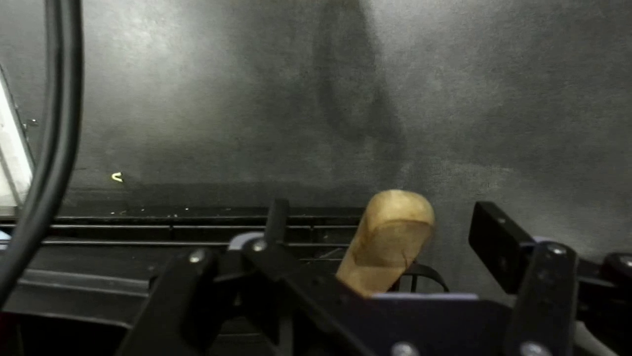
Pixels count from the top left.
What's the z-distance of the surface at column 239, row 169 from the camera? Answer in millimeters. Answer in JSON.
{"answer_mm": 311}

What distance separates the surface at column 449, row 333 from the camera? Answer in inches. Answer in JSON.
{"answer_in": 3.3}

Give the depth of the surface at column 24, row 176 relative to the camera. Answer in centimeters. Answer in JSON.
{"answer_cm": 31.4}

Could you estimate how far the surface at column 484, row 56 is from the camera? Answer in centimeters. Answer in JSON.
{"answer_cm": 27.6}

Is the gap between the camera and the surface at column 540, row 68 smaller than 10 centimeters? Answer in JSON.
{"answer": false}

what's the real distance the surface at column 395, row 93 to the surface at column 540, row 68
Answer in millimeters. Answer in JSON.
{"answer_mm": 112}

